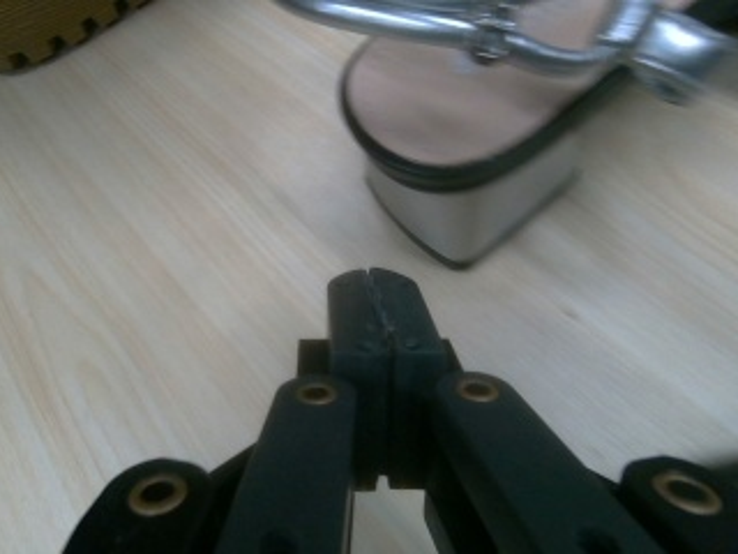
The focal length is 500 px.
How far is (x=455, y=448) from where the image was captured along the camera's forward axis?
2.55 inches

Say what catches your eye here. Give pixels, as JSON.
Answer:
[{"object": "silver sandal", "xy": [478, 139]}]

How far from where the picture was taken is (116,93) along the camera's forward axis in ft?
0.69

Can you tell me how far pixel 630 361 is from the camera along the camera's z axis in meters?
0.14

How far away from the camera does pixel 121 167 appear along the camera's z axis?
0.638 feet

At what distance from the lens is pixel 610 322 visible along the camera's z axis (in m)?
0.15

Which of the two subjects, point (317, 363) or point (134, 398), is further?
point (134, 398)

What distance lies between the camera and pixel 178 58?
0.698 ft

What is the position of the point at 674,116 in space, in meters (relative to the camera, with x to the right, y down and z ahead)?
(0.097, -0.052, 0.170)

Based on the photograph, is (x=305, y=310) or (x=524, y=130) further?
(x=305, y=310)

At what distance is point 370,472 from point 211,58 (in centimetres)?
19.4

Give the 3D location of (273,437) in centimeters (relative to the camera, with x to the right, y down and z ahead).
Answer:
(-1.2, 2.0, 6.1)

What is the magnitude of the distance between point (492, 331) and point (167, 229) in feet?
0.39

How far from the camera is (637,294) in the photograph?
151mm

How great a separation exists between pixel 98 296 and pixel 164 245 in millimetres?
30

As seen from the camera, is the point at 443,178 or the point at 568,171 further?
the point at 568,171

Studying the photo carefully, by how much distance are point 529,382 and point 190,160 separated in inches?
5.69

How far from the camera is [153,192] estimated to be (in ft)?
0.62
